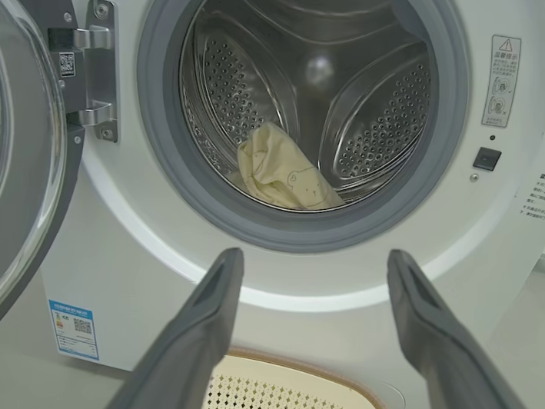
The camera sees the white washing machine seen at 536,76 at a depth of 12.2in.
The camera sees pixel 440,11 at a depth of 12.2in.
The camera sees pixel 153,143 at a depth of 16.6in.
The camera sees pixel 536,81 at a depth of 12.2in.
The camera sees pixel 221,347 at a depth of 3.5in.
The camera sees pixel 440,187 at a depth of 15.1in.
